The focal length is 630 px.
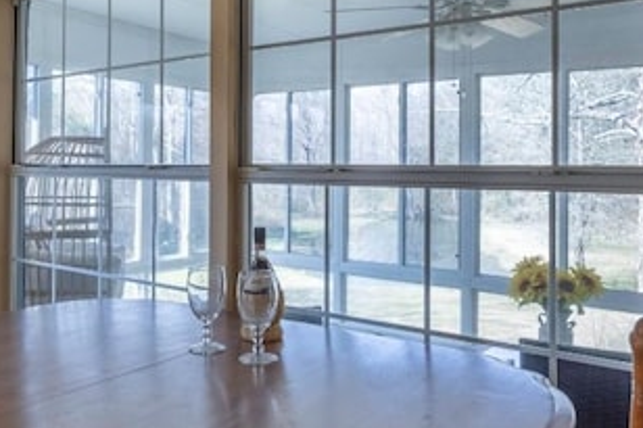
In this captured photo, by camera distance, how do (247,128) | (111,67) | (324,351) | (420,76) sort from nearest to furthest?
1. (324,351)
2. (420,76)
3. (247,128)
4. (111,67)

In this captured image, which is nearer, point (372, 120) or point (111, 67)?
point (372, 120)

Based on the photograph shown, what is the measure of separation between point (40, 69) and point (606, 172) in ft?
8.23

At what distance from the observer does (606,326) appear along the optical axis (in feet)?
5.24

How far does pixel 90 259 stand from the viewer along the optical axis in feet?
9.01

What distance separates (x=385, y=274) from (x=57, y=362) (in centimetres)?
97

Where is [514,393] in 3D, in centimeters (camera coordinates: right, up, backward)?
(34, -32, -120)

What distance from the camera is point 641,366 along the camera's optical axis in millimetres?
578

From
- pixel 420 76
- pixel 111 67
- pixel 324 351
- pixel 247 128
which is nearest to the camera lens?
pixel 324 351

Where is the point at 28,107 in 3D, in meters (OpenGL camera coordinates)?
(-1.44, 0.52, -2.96)

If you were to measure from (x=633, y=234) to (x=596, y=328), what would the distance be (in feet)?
0.80

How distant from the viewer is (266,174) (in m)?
2.09

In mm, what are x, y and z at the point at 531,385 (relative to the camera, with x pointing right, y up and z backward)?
(385, -313, -1254)

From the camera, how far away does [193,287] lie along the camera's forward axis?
1388 millimetres

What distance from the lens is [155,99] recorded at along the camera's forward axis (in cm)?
247

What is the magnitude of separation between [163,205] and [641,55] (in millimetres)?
1697

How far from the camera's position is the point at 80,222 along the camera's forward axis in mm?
2765

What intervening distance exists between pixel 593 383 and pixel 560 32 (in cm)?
85

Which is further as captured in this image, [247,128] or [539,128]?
[247,128]

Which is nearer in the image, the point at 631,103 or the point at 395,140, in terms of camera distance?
the point at 631,103

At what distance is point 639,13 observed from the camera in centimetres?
150

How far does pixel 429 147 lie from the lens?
181 centimetres

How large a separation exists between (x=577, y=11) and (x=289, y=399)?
3.76ft
